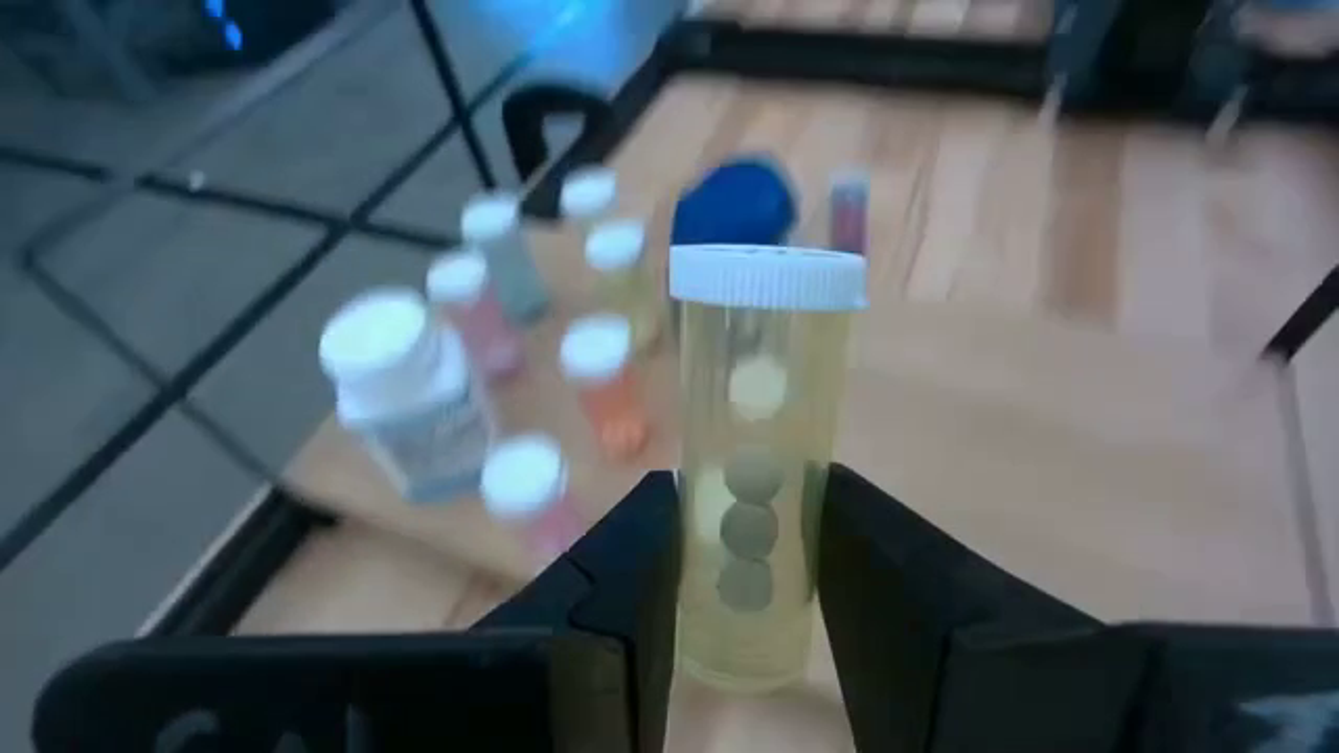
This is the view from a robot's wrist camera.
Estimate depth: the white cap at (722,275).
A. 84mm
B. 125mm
A
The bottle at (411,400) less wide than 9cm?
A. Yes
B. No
A
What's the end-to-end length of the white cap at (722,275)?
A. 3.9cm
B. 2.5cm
B
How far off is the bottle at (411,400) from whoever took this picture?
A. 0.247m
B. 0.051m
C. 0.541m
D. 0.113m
A
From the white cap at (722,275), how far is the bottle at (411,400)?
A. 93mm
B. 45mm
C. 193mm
C
